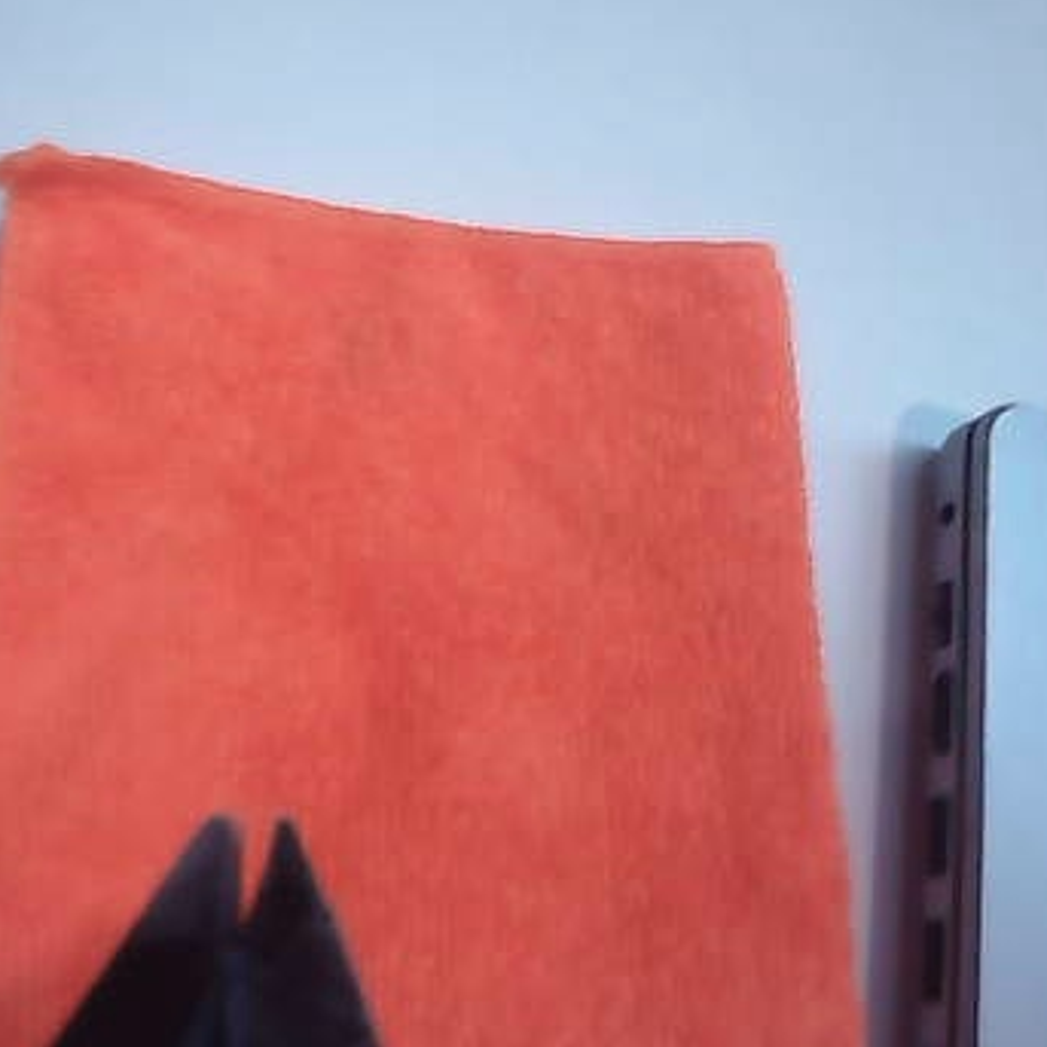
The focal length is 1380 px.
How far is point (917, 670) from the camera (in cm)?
27.6
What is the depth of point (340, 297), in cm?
24.6
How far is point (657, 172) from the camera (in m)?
0.304
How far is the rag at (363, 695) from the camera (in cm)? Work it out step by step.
True span ≈ 12.6 cm
Opposite edges: (363, 212), (363, 978)
Span in pixels = 978 − 212 = 766 px
Distance = focal length × true span ÷ span in pixels = 1380 × 12.6 ÷ 766 = 22.7 cm
